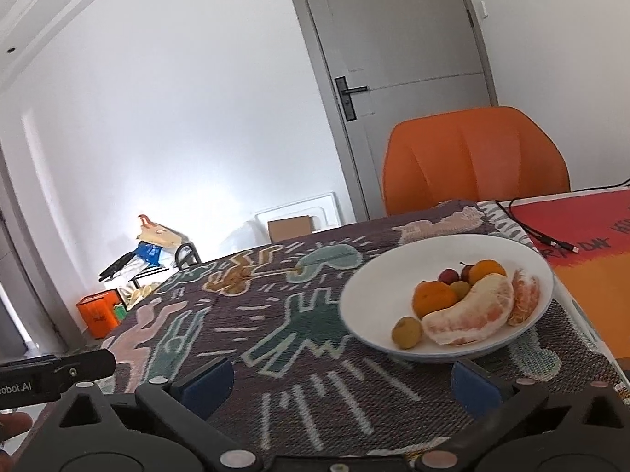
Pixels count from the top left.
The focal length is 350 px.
Is the small yellow-green fruit at pixel [407, 332]'s width bigger than 4 centimeters? No.
Tell me which of the white plate at pixel [376, 278] and the small yellow-green fruit at pixel [407, 332] sits nearer to the lens. Use a full sentence. Between the white plate at pixel [376, 278] and the small yellow-green fruit at pixel [407, 332], the one more in the foreground is the small yellow-green fruit.
What's the depth of the orange-red mat at pixel [615, 260] in this frame? Use cm. Use a full sentence. From the lens, the orange-red mat at pixel [615, 260] is about 31.7 centimeters away.
